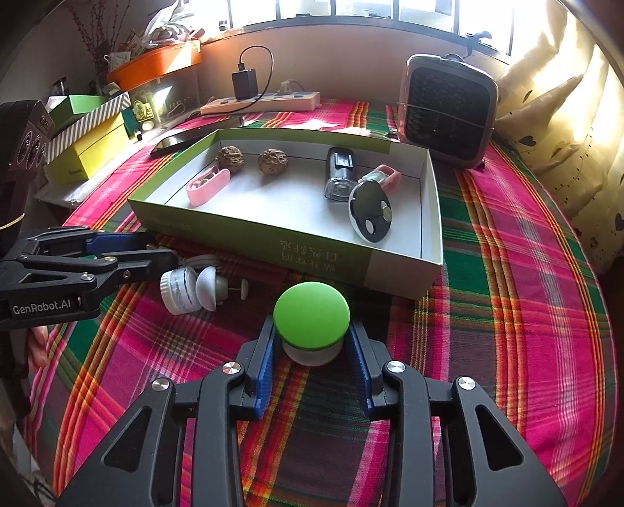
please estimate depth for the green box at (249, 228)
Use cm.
13.4 centimetres
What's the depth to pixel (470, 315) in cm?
12.5 centimetres
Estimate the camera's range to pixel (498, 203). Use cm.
19.9 centimetres
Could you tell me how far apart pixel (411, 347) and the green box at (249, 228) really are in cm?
11.3 centimetres
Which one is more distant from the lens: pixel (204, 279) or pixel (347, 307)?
pixel (204, 279)
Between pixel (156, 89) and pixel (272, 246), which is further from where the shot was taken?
pixel (156, 89)
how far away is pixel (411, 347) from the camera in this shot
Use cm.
11.8 centimetres
